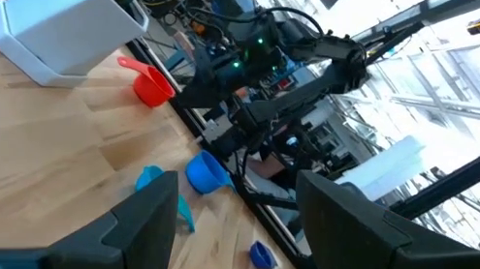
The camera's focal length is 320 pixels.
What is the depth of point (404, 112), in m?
4.34
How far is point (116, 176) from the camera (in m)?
0.40
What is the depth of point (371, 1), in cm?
391.4
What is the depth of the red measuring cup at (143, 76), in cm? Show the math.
True size ≈ 10.8 cm
Endpoints: (129, 57), (163, 102)
Apparent size = sqrt((163 - 129)^2 + (102 - 57)^2) = 56 px
Depth = focal length * true size / apparent size = 320 * 10.8 / 56 = 61.7 cm
